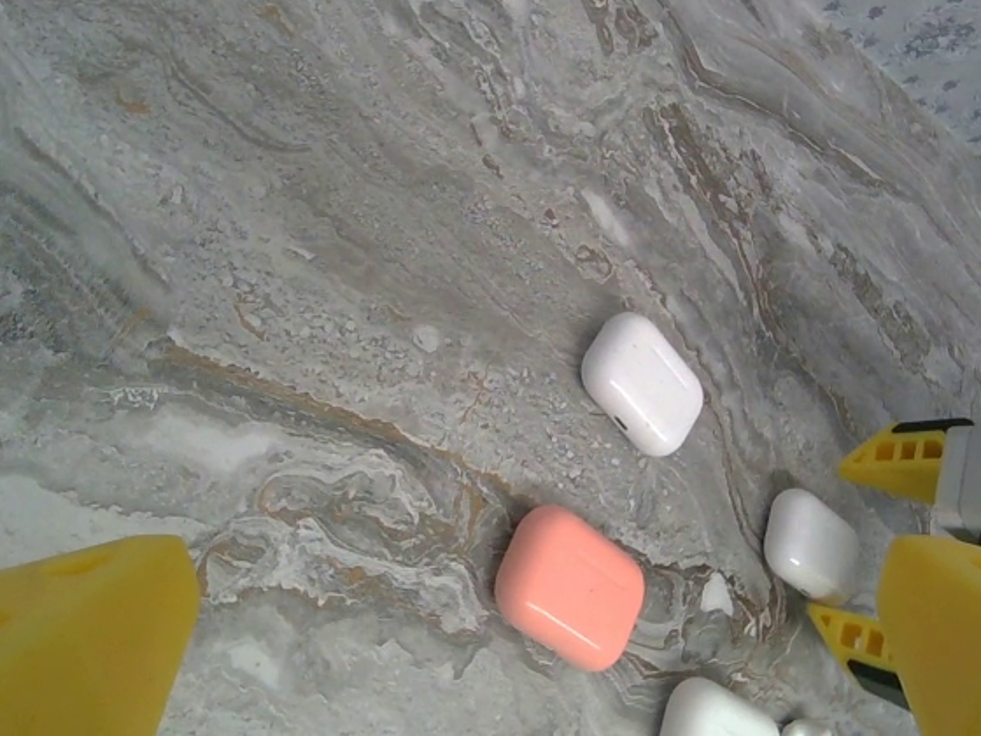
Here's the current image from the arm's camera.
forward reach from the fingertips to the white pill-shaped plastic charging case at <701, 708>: 106 mm
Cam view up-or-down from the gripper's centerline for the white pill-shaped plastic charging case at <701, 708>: down
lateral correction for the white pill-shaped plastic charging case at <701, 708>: right
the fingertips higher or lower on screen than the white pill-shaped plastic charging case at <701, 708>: higher
